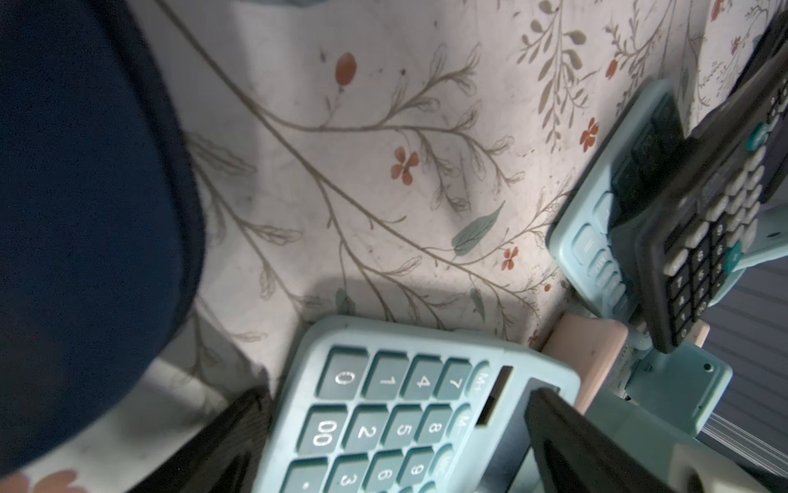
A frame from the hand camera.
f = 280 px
(1) If you stood in front of the camera looking at it, would the blue calculator at (649, 134) be on your right?
Solution: no
(2) If a gradient fades the image to black at its bottom edge, which of the blue calculator at (649, 134) or the teal calculator at (400, 411) would be dimmed more?
Solution: the teal calculator
(3) For someone standing behind the camera and facing the same way, is the teal calculator at (400, 411) to their right or left of the blue calculator at (649, 134)?
Solution: left
